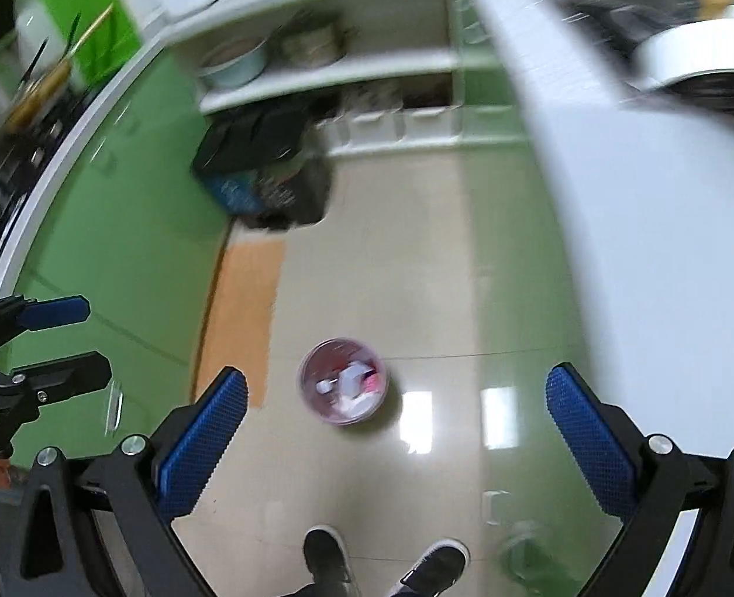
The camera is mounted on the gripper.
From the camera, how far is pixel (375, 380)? I'd say 952 mm.
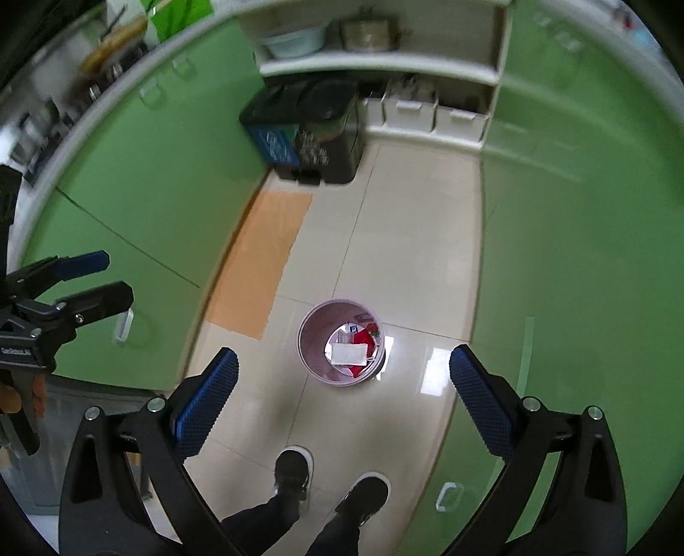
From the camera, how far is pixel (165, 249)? I'd say 673 mm.
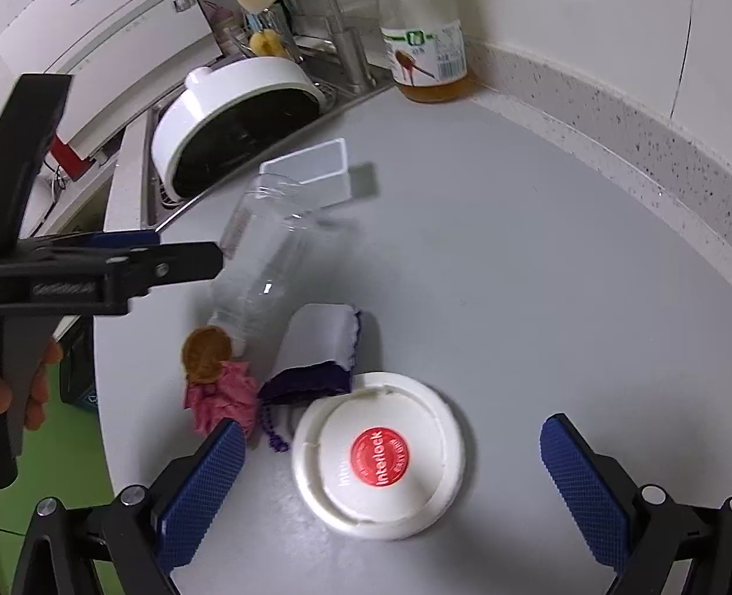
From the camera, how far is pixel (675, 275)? I'd say 185 mm.
